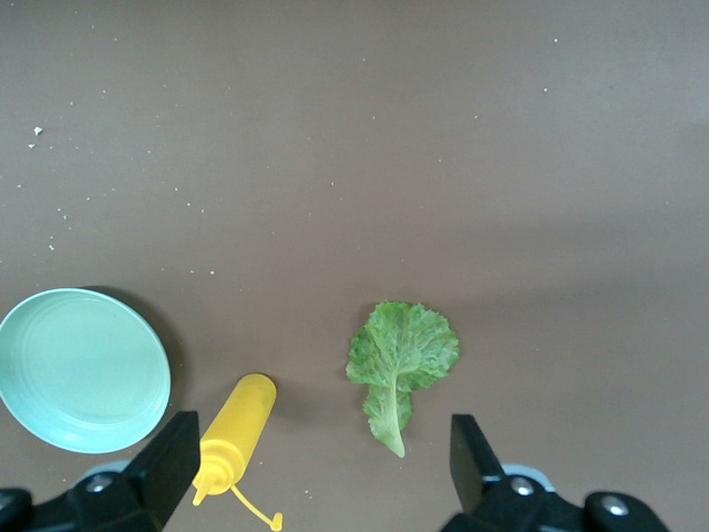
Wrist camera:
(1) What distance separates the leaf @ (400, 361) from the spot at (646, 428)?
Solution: roughly 303 millimetres
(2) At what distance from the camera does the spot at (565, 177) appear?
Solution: roughly 438 millimetres
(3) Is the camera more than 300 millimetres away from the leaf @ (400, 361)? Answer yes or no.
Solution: yes
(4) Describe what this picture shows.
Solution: A robot gripper's two black fingers reach in from the bottom edge over a plain brownish-grey surface with a light blue round dish, a yellow squeeze bottle, a green lettuce leaf and some scattered white specks.
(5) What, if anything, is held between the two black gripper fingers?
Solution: The gripper isn't holding anything between its fingers.
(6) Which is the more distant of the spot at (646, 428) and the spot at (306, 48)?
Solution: the spot at (646, 428)
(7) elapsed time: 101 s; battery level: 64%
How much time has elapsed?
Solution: The elapsed time is 101 s.
